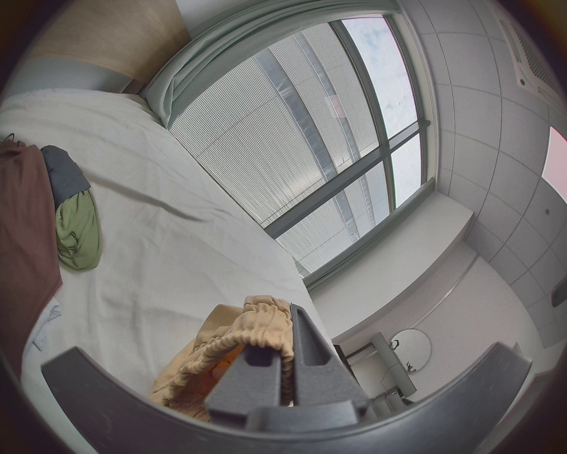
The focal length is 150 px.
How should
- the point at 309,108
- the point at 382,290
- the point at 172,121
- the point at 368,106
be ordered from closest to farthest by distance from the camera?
1. the point at 172,121
2. the point at 309,108
3. the point at 368,106
4. the point at 382,290

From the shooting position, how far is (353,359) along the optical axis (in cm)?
165.6

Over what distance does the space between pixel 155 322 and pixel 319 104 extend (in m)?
1.55

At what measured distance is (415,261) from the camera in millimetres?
1573

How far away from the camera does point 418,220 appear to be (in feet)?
5.99

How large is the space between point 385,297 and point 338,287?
62.4 cm

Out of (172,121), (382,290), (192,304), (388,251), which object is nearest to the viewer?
(192,304)

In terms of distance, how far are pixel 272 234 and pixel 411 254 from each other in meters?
1.85

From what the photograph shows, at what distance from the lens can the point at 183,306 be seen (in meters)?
0.29

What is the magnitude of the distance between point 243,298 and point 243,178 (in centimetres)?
97.3

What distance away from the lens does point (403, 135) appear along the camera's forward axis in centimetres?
137.8

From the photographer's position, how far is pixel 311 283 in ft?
6.59

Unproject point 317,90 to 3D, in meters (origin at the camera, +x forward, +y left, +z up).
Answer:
(0.957, -0.275, 1.104)

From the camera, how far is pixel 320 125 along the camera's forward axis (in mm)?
1146

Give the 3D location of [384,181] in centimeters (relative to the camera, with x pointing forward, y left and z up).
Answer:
(168.4, -129.1, 57.7)

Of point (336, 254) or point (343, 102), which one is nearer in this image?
point (343, 102)

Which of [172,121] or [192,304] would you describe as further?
[172,121]

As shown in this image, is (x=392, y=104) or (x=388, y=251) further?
(x=388, y=251)

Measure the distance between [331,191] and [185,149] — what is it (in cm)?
130.6

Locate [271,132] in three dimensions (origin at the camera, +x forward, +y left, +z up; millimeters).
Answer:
(1061, 87, 727)

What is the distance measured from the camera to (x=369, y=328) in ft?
6.12

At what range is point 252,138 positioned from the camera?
104.2 cm

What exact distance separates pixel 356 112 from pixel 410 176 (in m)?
1.37
